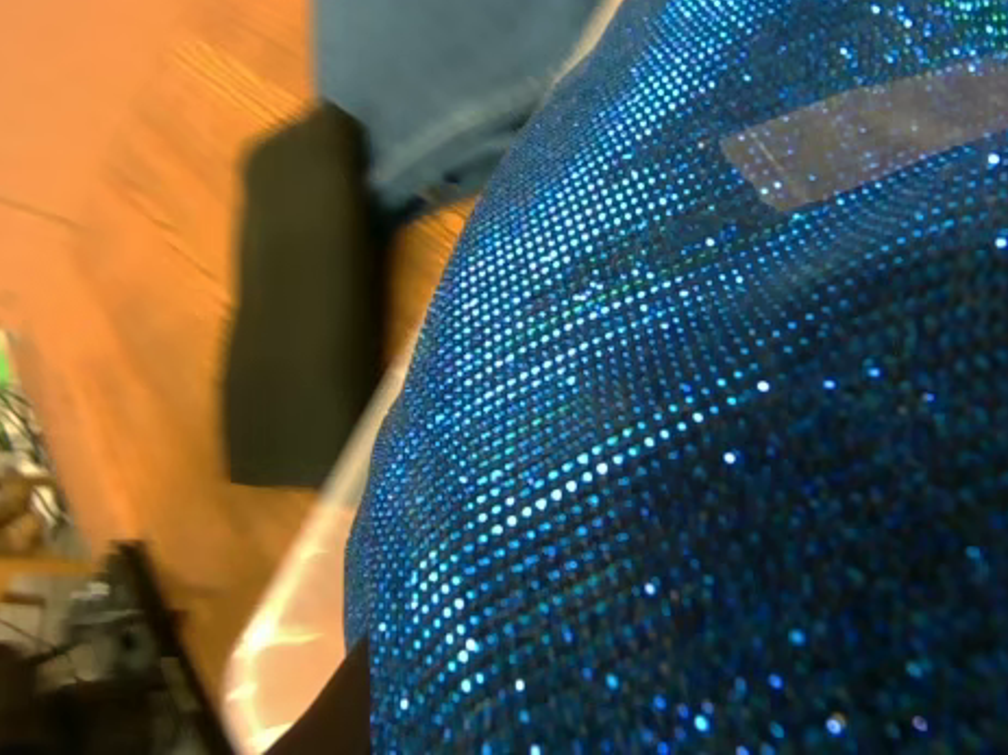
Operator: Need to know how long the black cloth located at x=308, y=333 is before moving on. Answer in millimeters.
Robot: I'd say 239 mm.
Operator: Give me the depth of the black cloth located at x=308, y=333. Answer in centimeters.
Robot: Roughly 44 cm from the viewpoint.
